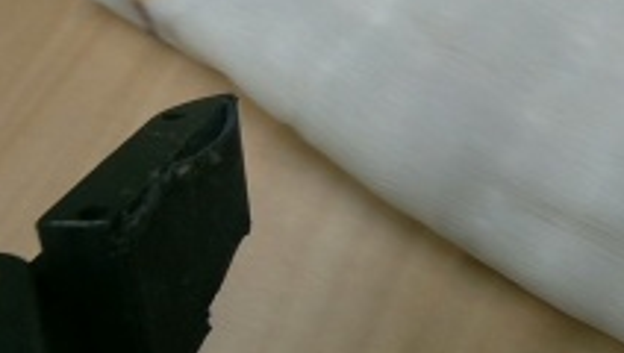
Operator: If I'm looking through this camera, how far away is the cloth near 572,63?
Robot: It's roughly 0.155 metres from the lens.
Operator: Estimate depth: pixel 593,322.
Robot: About 0.130 metres from the camera.
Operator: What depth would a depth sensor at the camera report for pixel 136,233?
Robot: 0.076 metres, roughly.
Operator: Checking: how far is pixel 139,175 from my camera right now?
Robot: About 0.083 metres.
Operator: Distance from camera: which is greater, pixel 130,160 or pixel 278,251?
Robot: Pixel 278,251 sits farther back.
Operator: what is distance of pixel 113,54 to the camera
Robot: That's 0.194 metres.
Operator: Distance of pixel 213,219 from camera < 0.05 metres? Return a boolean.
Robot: False
